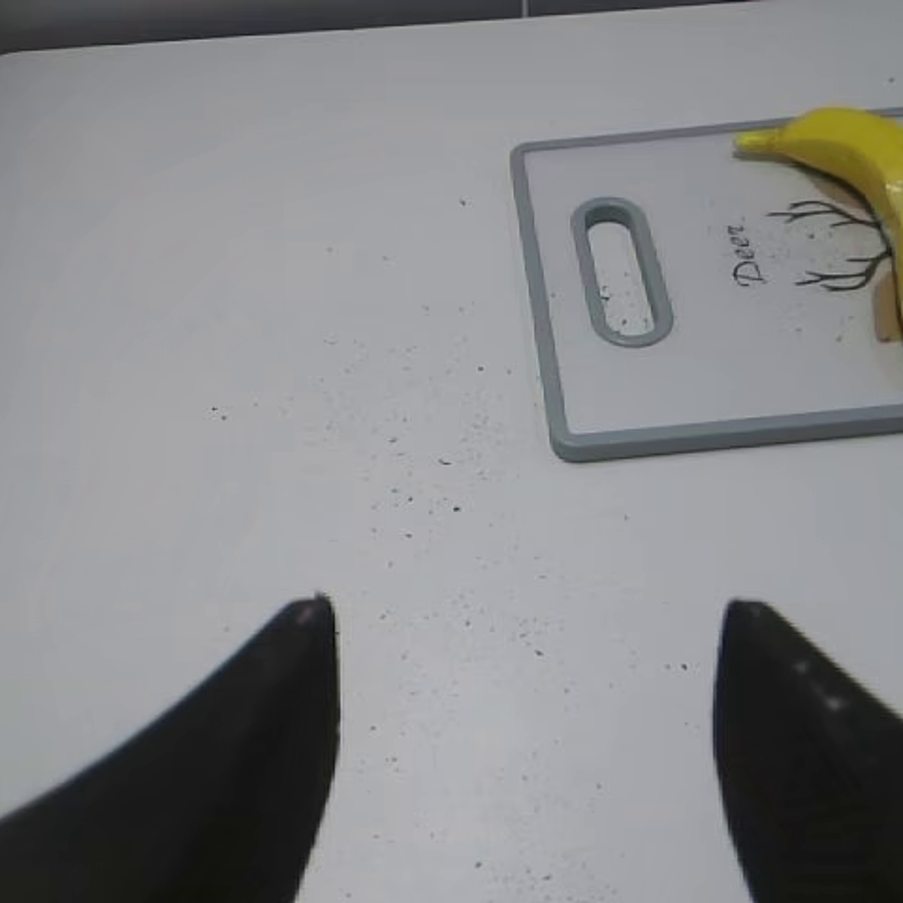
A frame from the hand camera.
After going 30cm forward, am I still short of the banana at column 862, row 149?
yep
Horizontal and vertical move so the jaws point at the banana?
right by 17.6cm, up by 3.7cm
